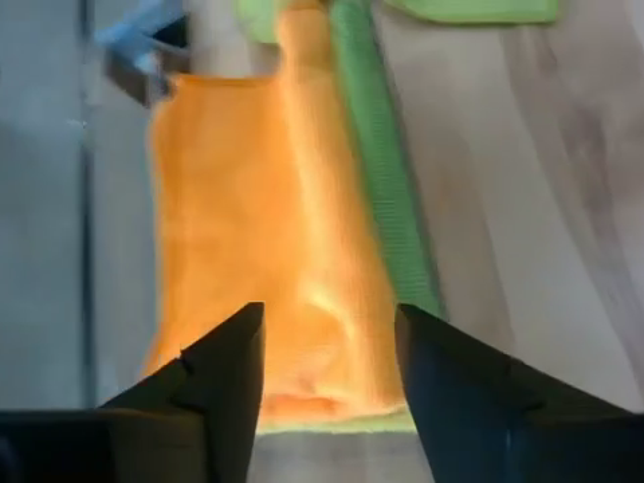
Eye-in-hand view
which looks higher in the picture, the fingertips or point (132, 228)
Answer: Point (132, 228).
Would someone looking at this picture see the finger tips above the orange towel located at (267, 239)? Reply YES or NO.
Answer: NO.
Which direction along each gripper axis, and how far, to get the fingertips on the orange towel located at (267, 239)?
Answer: Left by 2.3 centimetres / down by 2.2 centimetres / forward by 12.6 centimetres.
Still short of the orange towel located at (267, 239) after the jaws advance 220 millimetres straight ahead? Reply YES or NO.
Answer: NO.
